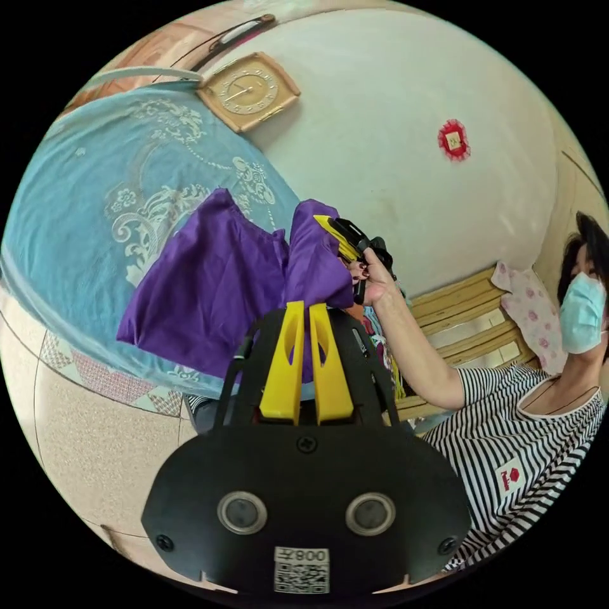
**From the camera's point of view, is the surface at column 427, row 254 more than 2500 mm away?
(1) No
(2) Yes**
(1) No

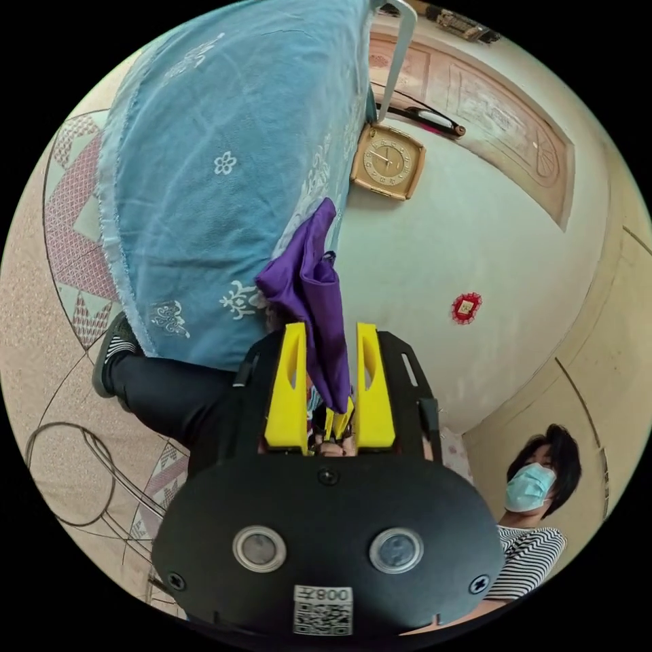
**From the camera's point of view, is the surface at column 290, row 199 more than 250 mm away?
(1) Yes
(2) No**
(2) No

